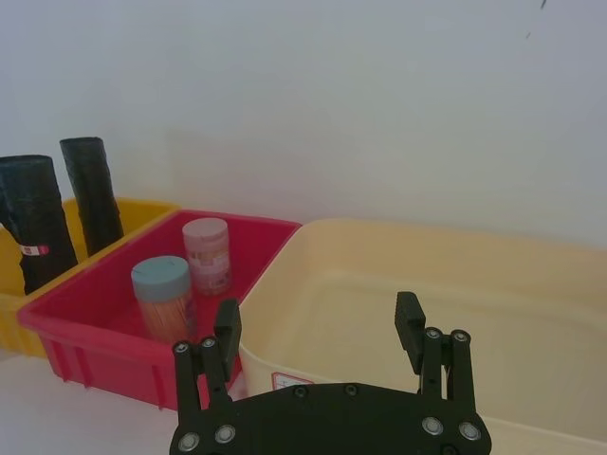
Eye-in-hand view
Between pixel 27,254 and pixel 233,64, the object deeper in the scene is pixel 233,64.
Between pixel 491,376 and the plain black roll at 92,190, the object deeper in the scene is the plain black roll at 92,190.
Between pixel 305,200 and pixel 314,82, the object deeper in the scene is pixel 305,200.
